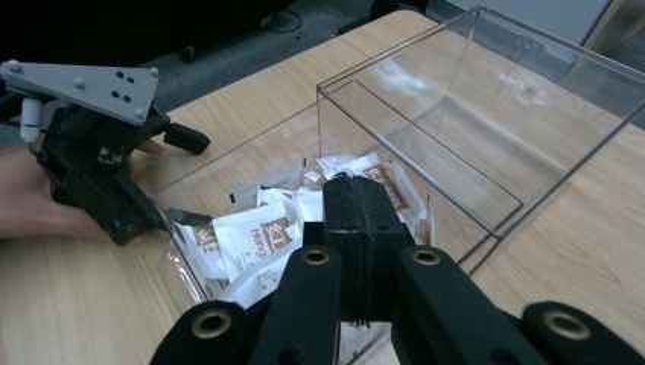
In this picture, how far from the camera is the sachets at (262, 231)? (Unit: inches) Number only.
8.8

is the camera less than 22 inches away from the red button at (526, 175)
not in the image

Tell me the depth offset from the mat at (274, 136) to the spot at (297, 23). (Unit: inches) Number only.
not in this picture

